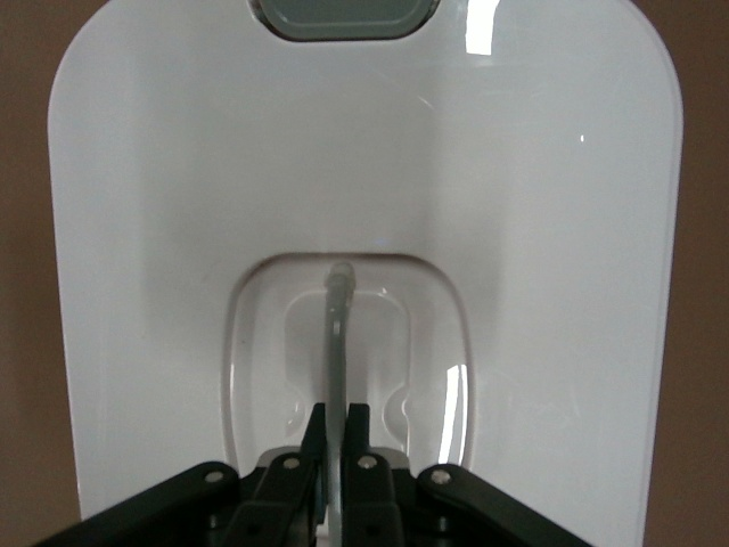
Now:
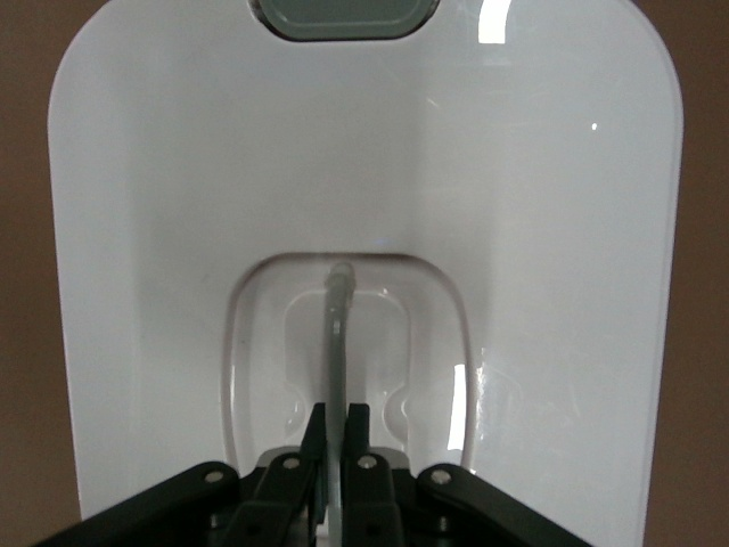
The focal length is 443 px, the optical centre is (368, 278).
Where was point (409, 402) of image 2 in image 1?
moved
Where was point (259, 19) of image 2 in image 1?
moved
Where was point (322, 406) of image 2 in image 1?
on the gripper
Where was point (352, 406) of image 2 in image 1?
on the gripper
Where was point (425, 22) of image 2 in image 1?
moved
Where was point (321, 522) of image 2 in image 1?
on the gripper
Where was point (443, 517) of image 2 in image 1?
on the gripper
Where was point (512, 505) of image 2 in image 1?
on the gripper
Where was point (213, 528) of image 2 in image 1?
on the gripper
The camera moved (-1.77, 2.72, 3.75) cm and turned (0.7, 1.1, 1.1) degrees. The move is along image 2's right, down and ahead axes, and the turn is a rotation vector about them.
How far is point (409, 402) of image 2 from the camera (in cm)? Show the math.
Same point in image 1: it moved, so can't triangulate
Depth by eye ≈ 17.1 cm
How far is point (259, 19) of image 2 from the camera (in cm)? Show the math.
Same point in image 1: it moved, so can't triangulate
Depth by eye ≈ 15.1 cm
